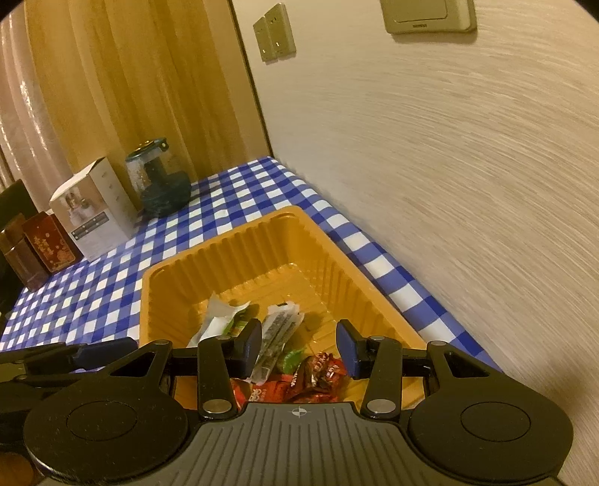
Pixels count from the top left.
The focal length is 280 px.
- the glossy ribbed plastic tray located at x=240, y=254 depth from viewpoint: 0.348 metres
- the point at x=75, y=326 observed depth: 0.375 metres
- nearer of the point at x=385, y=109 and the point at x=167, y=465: The point at x=167, y=465
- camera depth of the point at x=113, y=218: 0.512 metres
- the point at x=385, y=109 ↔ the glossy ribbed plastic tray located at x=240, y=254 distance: 0.238 metres
